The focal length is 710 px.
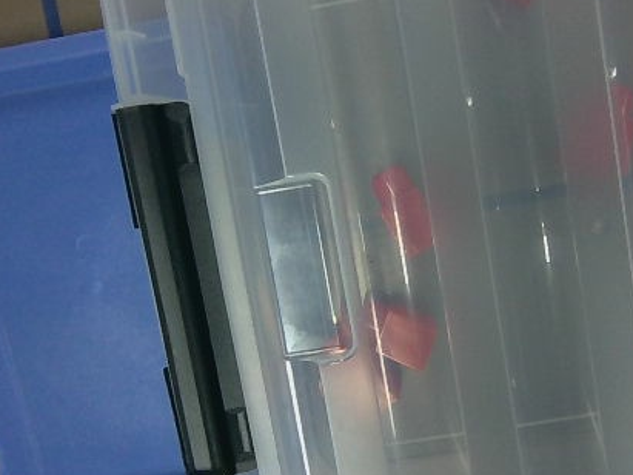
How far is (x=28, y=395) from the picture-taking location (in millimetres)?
529

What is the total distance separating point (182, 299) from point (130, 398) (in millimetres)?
295

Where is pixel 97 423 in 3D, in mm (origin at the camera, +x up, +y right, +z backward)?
(-131, -153, -524)

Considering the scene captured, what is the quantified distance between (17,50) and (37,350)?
205mm

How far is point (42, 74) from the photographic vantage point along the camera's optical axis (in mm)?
483

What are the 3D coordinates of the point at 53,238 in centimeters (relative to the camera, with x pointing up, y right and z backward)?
(0.0, -18.0, -51.1)

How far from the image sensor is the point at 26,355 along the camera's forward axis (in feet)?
1.722

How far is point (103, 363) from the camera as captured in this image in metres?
0.517

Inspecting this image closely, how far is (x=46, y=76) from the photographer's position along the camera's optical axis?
19.10 inches

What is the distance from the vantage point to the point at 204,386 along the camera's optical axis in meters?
0.254

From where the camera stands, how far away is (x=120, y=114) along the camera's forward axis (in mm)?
254

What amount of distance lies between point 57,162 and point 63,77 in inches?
2.27

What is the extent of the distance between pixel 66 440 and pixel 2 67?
10.22 inches

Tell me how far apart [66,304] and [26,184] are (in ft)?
0.285

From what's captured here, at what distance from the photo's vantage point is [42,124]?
19.75 inches

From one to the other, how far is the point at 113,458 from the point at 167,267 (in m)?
0.326

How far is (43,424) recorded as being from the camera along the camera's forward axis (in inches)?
20.87

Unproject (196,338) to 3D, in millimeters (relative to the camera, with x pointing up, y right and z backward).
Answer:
(-35, -41, -252)
